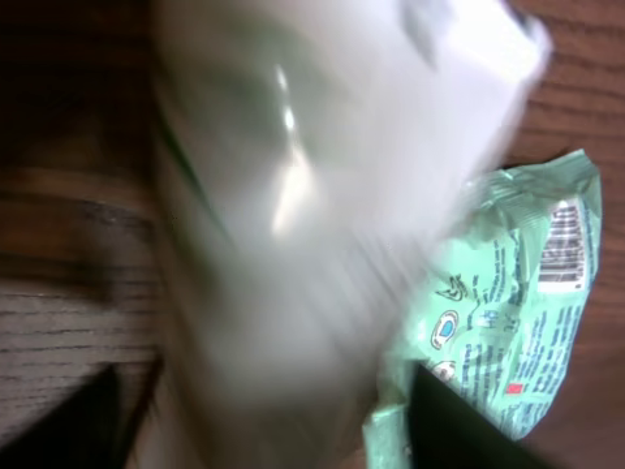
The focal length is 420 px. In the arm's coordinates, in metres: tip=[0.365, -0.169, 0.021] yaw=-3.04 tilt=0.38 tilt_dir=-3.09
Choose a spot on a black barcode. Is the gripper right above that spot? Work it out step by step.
Black barcode: pixel (561, 258)
Spot straight below the gripper: (218, 323)
Offset right in the image ~ 0.106 m
Offset up in the image ~ 0.008 m
Image right, in the arm's axes = (cos(yaw), sin(yaw)) = (cos(-3.04), sin(-3.04)) = (-0.995, -0.101)
Image up, in the arm's axes = (-sin(yaw), cos(yaw)) = (0.101, -0.995)
Move = offset right * image right + offset up * image up = 0.106 * (-0.995, -0.101) + 0.008 * (0.101, -0.995) = (-0.105, -0.019) m
Goal = tip + move = (0.365, -0.169) + (-0.105, -0.019) = (0.260, -0.188) m
Length of the move = sqrt((-0.105)**2 + (-0.019)**2) = 0.107 m
Lined up (within 0.02 m)? 0.107 >= 0.02, so no
